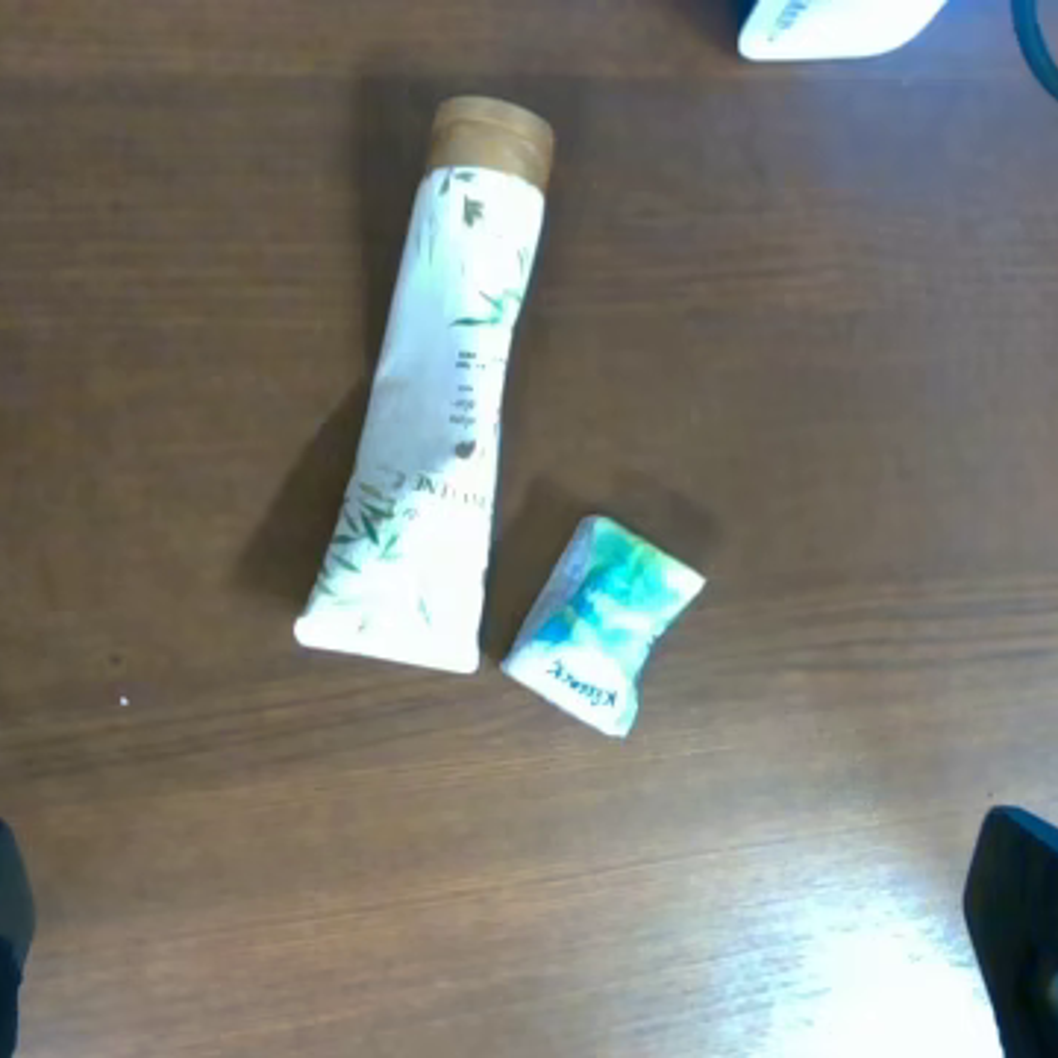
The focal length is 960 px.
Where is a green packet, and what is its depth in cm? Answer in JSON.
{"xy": [615, 592], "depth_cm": 36.2}
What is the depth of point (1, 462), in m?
0.35
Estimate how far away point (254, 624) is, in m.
0.37
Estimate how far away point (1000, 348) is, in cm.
44.7
